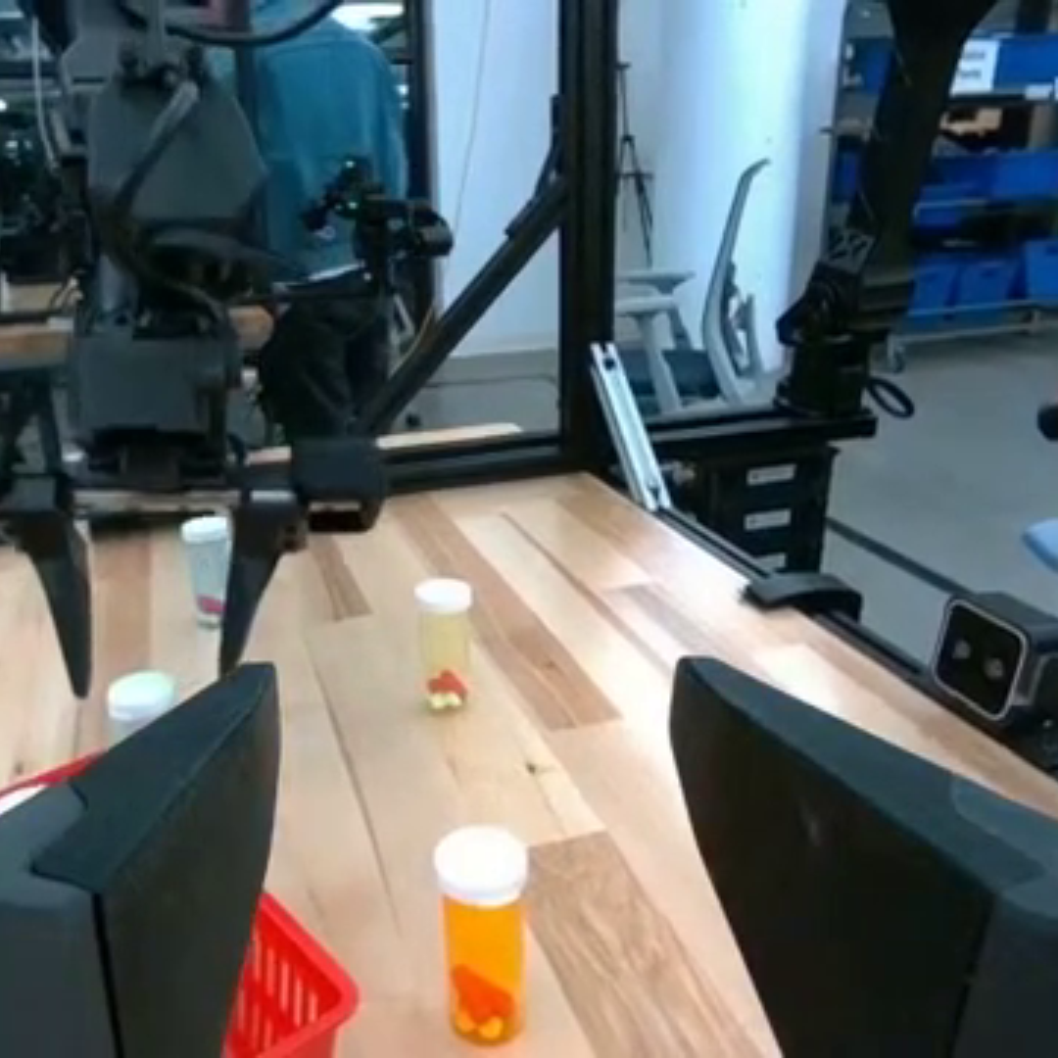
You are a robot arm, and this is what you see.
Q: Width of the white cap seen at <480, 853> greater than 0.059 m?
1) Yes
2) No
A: 2) No
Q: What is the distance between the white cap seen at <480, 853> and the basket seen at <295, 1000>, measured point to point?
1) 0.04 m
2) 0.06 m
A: 2) 0.06 m
